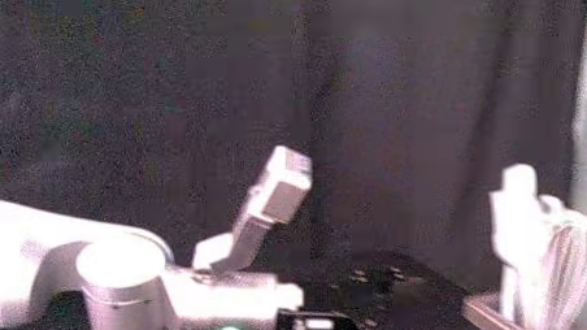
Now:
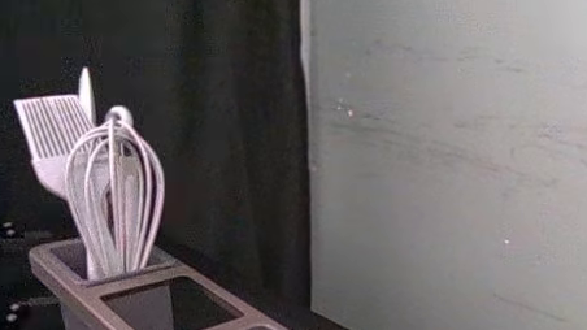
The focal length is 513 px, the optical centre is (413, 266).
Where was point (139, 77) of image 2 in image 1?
[439, 146]
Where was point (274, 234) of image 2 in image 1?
hidden
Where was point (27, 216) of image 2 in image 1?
[342, 254]
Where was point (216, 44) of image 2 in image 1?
[503, 118]
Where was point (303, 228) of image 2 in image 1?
hidden
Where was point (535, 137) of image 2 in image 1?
out of view
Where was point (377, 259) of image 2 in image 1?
out of view
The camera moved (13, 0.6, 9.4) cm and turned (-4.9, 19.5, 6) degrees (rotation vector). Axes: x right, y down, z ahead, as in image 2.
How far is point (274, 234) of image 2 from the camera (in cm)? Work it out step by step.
Match in image 1: hidden, so can't triangulate
Estimated depth: about 95.9 cm
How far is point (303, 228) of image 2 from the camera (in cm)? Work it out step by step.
Match in image 1: hidden, so can't triangulate
Estimated depth: about 96.2 cm
